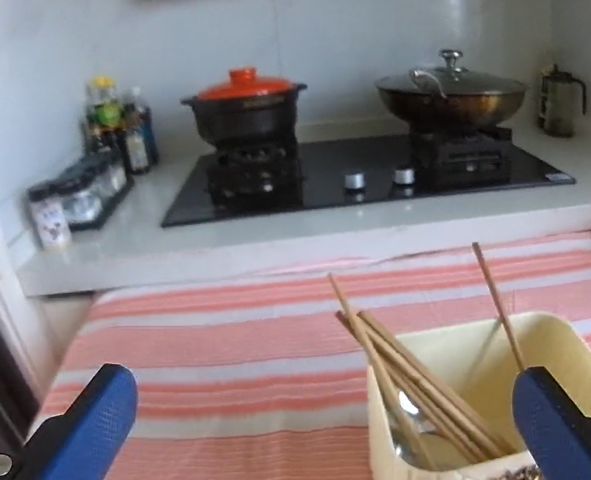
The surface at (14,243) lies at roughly 64.7 cm from the camera.
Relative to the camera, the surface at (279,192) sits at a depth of 80.7 cm.
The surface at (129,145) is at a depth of 101.5 cm.
